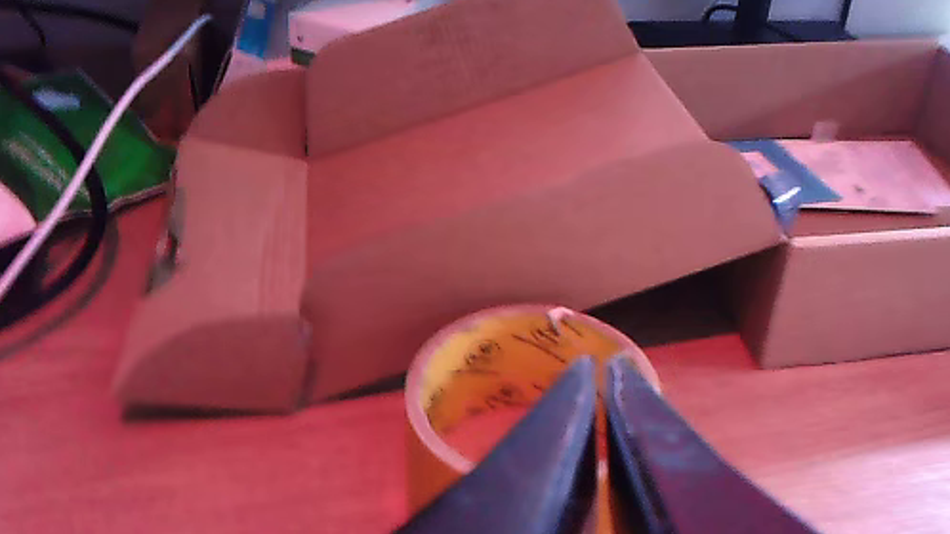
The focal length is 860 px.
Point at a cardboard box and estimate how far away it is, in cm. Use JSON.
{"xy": [487, 149], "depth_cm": 44.3}
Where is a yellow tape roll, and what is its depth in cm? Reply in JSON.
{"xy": [483, 369], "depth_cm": 32.4}
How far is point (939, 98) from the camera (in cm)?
55.4
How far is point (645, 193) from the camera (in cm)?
31.5
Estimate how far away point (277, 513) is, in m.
0.298
